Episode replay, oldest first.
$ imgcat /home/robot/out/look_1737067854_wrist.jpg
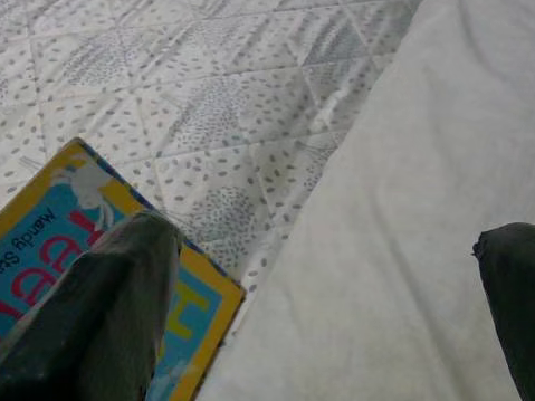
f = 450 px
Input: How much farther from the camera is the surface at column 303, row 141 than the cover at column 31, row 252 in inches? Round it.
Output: Approximately 8 in.
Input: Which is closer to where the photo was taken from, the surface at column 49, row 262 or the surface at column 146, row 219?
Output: The surface at column 146, row 219.
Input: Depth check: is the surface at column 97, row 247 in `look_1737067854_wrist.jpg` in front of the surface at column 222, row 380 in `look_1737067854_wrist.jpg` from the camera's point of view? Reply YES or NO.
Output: YES.
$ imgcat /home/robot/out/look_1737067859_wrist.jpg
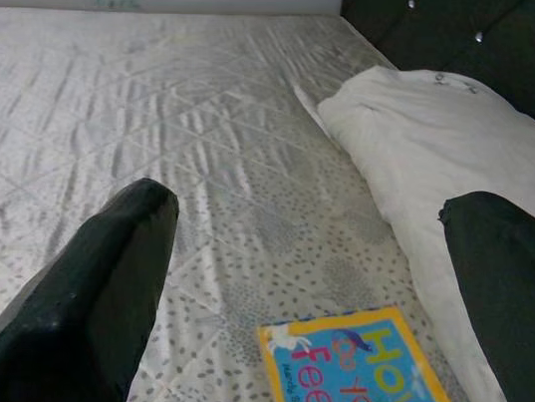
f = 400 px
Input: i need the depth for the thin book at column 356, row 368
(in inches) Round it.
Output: Approximately 18 in.
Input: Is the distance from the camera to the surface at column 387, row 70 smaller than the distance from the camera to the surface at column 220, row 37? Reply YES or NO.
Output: YES.
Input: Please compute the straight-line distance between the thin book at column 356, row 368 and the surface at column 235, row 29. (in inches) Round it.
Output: Approximately 42 in.
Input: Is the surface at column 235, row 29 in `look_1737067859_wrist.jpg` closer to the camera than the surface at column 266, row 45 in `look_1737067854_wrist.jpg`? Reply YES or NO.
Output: NO.
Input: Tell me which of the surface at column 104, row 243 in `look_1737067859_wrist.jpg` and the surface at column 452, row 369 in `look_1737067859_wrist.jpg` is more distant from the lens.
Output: The surface at column 452, row 369 in `look_1737067859_wrist.jpg`.
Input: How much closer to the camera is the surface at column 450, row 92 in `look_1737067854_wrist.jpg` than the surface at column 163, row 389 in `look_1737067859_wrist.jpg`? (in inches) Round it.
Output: 3 in.
